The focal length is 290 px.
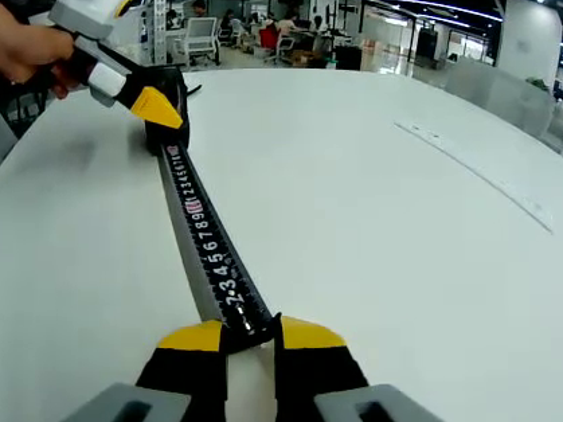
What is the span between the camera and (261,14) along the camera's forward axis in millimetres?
4867

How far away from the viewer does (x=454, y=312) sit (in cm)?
15.3

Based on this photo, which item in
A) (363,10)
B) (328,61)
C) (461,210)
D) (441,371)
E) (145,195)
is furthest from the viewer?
(363,10)

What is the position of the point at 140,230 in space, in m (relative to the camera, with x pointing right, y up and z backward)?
(-0.100, -0.016, -0.184)

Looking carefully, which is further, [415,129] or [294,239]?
[415,129]

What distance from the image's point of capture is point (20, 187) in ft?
0.646

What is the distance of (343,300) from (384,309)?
1.05 inches

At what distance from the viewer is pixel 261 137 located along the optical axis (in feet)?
1.065

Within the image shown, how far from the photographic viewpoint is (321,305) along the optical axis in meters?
0.155

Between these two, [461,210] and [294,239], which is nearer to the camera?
[294,239]

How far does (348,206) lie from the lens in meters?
0.233

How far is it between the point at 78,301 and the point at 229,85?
489 mm

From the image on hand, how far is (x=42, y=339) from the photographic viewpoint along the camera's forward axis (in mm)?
103

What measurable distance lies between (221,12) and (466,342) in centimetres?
635.6

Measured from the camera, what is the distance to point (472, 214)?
24.2cm

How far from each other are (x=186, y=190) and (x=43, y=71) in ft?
0.656

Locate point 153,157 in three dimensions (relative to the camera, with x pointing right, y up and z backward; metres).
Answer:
(-0.130, 0.053, -0.266)

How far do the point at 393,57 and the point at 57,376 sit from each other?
19.796 feet

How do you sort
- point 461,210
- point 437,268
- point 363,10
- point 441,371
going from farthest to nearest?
point 363,10 > point 461,210 > point 437,268 > point 441,371

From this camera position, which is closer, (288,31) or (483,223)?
(483,223)

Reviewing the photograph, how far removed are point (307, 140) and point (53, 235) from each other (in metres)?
0.283

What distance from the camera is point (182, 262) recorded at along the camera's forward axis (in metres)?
0.168

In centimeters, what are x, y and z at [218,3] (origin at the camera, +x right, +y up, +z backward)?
(-122.9, 428.0, -463.2)
